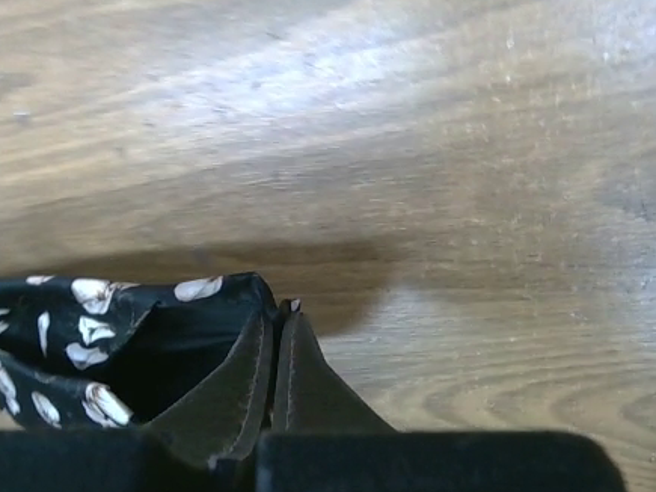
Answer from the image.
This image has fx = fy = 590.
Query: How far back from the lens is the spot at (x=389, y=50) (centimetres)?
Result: 17.7 centimetres.
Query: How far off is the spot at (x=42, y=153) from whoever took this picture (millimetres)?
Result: I'd say 229 millimetres.
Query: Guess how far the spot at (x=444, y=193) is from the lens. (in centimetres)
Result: 18.3 centimetres from the camera.
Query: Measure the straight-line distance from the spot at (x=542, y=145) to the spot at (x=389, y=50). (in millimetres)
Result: 52 millimetres
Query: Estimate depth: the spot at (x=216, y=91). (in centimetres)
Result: 19.9 centimetres or so.
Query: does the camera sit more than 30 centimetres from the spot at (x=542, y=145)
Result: Nope
